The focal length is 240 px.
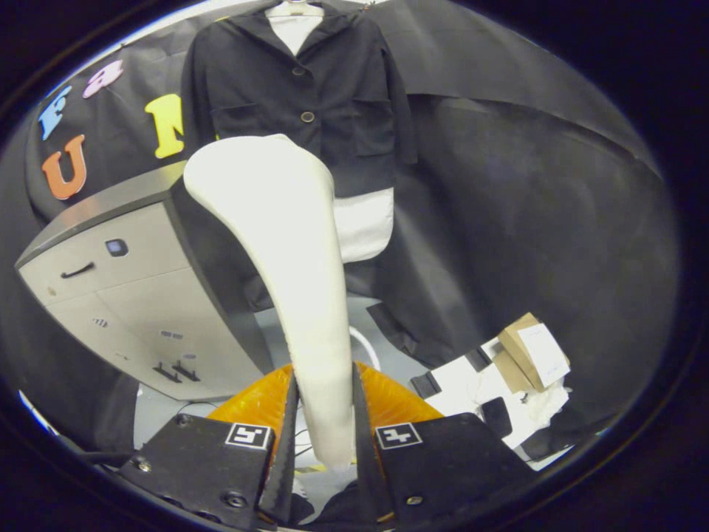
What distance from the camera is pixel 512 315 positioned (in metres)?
0.678

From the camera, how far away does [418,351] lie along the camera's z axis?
3.850 feet

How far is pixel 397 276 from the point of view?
4.005 feet

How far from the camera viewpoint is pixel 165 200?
24.5 cm

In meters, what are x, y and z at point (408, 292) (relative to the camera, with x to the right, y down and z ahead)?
(0.279, 0.151, 1.187)

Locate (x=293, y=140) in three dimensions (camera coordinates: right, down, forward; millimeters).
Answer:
(-101, -256, 355)

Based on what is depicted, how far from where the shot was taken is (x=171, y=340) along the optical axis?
17.05 inches

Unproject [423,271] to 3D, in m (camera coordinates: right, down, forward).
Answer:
(0.315, 0.028, 1.052)

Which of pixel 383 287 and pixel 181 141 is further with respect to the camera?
pixel 383 287

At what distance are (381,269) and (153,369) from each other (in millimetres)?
1201

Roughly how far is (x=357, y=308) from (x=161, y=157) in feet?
4.474

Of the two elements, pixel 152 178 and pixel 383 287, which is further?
pixel 383 287

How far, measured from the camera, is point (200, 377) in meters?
0.590

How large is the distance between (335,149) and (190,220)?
1.000 ft

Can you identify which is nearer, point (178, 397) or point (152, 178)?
point (152, 178)

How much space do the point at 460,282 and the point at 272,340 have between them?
910mm

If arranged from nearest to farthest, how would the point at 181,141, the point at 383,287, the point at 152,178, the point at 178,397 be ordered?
the point at 152,178 < the point at 181,141 < the point at 178,397 < the point at 383,287

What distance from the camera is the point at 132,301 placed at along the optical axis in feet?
1.013

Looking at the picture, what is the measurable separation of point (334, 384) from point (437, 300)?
101.8 cm

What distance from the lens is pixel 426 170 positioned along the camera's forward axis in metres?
0.761

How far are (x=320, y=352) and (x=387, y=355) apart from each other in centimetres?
119.8

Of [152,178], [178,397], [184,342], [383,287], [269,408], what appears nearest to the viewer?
[269,408]

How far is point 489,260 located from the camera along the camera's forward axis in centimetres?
70.2
